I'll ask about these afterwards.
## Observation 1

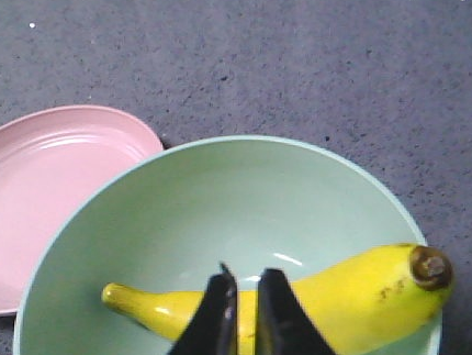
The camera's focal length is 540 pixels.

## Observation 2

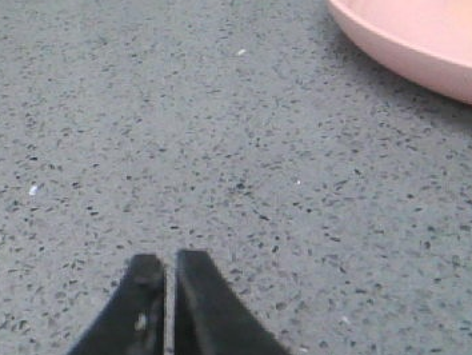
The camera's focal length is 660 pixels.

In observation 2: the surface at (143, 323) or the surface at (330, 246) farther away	surface at (330, 246)
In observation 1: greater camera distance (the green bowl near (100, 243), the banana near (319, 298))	green bowl
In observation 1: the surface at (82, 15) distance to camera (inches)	25
